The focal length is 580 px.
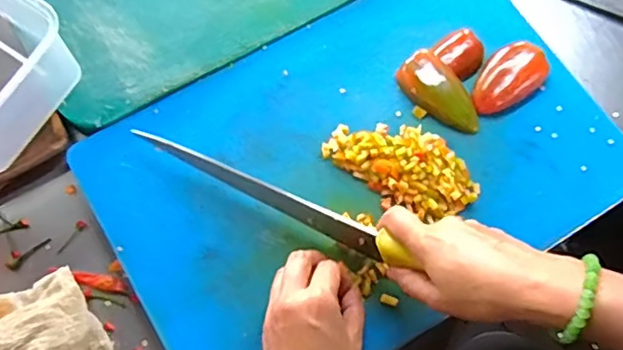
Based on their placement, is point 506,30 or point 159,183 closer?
point 159,183

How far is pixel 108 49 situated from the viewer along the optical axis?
0.56m

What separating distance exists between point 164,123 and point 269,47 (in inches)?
4.87

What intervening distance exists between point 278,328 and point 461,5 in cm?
37.4

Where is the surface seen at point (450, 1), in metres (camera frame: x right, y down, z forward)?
(0.141, -0.175, 0.584)

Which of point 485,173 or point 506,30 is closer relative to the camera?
point 485,173

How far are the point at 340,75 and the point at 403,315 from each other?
23.4 centimetres

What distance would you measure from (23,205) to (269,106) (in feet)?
0.78

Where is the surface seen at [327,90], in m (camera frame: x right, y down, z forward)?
(0.016, -0.080, 0.553)

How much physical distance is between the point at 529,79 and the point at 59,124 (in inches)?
17.00

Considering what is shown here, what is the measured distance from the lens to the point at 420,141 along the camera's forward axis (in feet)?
1.69

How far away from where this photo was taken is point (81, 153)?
1.725 feet

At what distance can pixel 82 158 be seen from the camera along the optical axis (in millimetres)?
524

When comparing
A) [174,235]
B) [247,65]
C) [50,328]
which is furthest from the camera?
[247,65]

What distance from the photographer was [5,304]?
47.3 cm

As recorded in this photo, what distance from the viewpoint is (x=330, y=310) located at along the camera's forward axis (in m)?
0.40

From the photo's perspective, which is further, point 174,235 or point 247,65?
point 247,65

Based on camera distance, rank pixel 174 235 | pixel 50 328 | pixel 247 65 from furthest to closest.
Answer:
pixel 247 65 > pixel 174 235 > pixel 50 328

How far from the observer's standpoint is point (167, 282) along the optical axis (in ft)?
1.60

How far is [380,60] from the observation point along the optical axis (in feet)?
1.84

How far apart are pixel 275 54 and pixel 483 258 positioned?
290mm

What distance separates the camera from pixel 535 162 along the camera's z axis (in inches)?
20.57

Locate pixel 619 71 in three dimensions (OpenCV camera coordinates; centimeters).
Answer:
(30.8, -10.3, 57.0)
